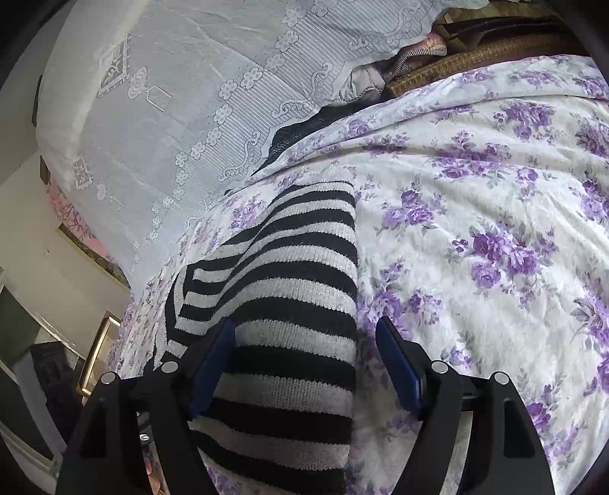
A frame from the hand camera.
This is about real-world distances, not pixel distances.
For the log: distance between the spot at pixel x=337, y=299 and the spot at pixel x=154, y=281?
77.0 centimetres
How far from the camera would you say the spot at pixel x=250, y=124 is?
45.1 centimetres
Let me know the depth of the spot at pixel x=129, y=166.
51.8 centimetres
